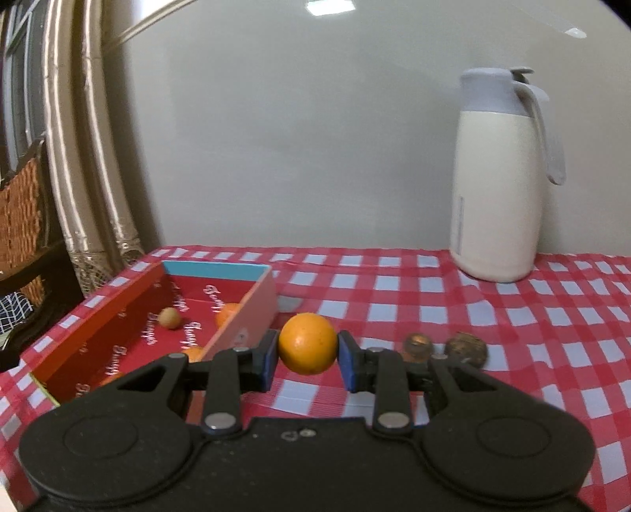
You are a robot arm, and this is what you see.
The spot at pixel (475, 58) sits 12.0 inches from the camera.
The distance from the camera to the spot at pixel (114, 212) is 22.0 inches.
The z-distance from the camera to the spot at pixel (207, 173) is 21.2 inches.
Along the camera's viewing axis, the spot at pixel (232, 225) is 22.6 inches out.
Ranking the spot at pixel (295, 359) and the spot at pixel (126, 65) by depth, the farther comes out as the spot at pixel (126, 65).
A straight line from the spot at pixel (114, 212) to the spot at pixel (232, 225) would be 11.6 inches long.
